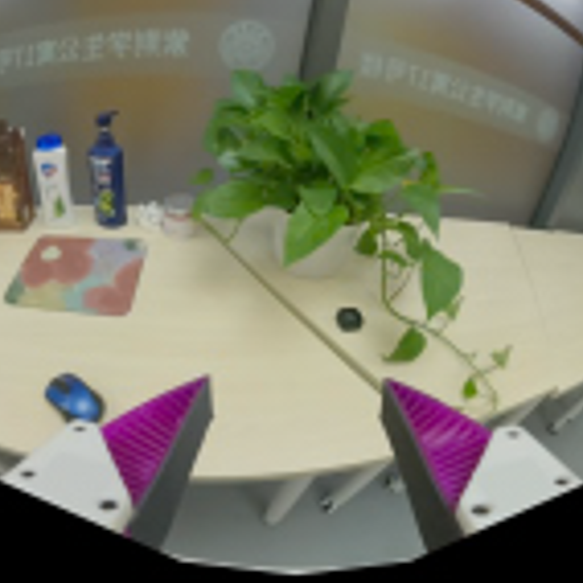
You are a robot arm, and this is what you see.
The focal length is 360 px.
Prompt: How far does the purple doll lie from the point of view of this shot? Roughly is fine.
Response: I can't spot any purple doll.

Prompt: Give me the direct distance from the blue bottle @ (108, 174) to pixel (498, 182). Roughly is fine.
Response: ~1133 mm.

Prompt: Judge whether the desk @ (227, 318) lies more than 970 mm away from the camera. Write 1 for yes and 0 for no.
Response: 0

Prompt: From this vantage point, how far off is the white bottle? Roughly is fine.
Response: ~576 mm.

